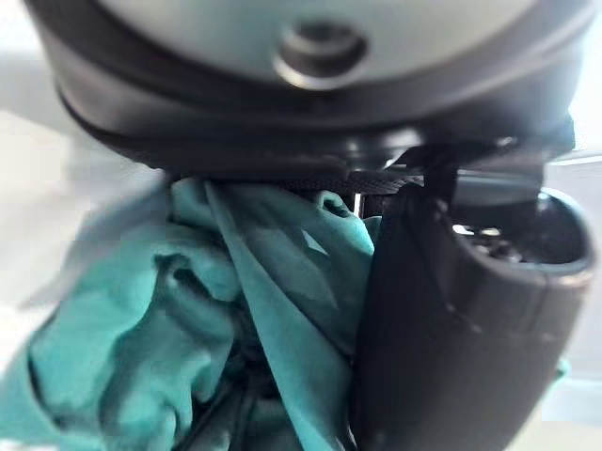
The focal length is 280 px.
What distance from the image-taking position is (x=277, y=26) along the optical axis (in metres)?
0.040

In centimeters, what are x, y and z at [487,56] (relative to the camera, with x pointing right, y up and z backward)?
(2.6, 2.7, -4.1)

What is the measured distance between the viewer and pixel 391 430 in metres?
0.062

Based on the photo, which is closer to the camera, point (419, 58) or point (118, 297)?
point (419, 58)

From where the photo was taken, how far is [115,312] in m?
0.069

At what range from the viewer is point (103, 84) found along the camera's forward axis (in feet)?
0.153

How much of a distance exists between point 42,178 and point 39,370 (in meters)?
0.046

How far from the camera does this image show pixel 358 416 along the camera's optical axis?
70 millimetres

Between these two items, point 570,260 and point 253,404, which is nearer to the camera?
point 570,260

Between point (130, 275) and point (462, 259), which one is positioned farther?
point (130, 275)

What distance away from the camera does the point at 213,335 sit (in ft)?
0.258

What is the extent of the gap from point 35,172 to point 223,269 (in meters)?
0.048

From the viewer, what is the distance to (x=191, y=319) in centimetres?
7.8

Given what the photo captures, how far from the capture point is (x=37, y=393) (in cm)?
6.5

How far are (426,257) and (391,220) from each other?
0.041ft

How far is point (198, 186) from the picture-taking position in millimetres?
81

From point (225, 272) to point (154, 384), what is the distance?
0.107 feet

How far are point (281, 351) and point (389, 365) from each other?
0.086 ft

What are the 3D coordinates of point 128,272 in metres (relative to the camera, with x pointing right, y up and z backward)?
(-0.046, -0.008, -0.070)

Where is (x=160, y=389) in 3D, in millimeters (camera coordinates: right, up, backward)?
(-39, -38, -72)
